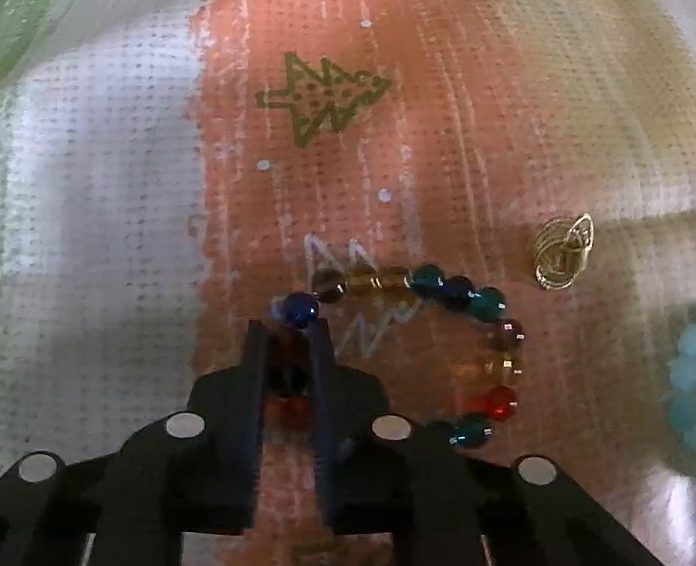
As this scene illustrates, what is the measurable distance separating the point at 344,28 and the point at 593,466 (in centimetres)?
16.0

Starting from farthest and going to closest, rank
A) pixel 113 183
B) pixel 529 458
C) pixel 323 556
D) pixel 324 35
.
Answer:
pixel 324 35, pixel 113 183, pixel 323 556, pixel 529 458

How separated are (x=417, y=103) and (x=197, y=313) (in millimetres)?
91

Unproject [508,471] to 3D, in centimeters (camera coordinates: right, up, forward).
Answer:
(2.8, -3.3, 7.4)

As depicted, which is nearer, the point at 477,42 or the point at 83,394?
the point at 83,394

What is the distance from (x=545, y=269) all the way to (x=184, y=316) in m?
0.100

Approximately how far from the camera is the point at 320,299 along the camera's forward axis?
12.3 centimetres

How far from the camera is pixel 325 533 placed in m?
0.106

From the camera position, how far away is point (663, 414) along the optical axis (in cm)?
11.8

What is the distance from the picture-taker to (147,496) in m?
0.063

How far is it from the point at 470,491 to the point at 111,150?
0.131 metres

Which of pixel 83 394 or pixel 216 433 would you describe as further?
pixel 83 394

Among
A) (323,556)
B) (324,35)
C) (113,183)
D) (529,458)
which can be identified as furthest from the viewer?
(324,35)

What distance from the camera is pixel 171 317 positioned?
0.384ft

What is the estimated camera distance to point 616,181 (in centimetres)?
13.7

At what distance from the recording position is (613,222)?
5.23 inches

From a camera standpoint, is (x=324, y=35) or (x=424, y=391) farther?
(x=324, y=35)

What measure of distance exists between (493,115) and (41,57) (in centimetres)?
16.2

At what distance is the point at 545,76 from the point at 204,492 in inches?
6.34

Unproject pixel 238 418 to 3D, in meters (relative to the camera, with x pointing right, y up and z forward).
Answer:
(-0.020, -0.026, 0.086)

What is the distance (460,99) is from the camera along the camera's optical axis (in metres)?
0.142

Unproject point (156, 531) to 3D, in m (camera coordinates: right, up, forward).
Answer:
(-0.025, -0.036, 0.057)

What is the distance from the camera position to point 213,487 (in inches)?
2.82
